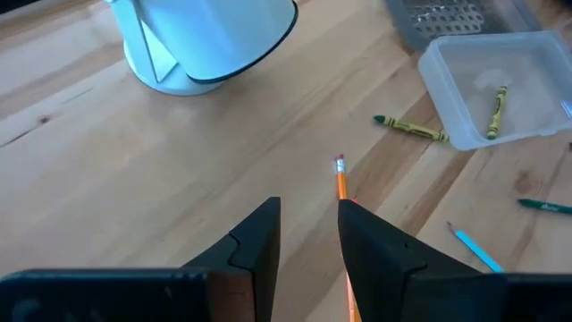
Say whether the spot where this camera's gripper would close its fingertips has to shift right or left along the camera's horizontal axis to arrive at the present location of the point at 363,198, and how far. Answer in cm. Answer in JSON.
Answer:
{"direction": "right", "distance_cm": 6.2}

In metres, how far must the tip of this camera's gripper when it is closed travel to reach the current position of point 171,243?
0.160

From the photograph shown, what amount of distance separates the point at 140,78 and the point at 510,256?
1.322ft

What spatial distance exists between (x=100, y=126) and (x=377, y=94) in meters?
0.279

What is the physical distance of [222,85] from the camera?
287mm

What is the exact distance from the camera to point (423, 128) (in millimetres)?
321

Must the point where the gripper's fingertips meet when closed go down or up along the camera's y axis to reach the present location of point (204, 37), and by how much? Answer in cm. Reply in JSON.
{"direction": "up", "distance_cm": 10.5}

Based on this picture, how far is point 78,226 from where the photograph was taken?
215 millimetres

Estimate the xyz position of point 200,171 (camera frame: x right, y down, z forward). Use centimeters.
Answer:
(-7.6, 0.6, 25.1)

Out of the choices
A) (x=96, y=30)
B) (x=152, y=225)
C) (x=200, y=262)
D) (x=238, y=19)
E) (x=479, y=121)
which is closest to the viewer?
(x=200, y=262)

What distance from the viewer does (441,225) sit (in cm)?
28.7

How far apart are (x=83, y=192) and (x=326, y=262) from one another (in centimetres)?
20.4

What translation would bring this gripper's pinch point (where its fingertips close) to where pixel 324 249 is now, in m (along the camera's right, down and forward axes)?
(0.022, 0.054, 0.143)

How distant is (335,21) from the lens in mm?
353

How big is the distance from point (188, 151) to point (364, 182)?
0.168 meters

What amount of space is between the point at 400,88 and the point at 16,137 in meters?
0.372

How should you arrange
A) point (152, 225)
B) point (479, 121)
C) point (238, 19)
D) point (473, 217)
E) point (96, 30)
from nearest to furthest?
point (238, 19), point (152, 225), point (96, 30), point (473, 217), point (479, 121)

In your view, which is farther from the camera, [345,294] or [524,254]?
[524,254]

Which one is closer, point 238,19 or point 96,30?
point 238,19

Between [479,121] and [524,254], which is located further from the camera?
[479,121]

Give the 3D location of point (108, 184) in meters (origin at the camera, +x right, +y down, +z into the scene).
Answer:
(-0.144, 0.016, 0.230)

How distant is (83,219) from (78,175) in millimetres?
36

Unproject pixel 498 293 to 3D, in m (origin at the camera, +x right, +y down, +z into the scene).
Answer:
(0.028, 0.017, 0.038)

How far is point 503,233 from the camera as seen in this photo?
0.987ft

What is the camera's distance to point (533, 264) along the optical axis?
0.296 metres

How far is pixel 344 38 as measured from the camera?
34.7cm

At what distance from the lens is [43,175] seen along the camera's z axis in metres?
0.222
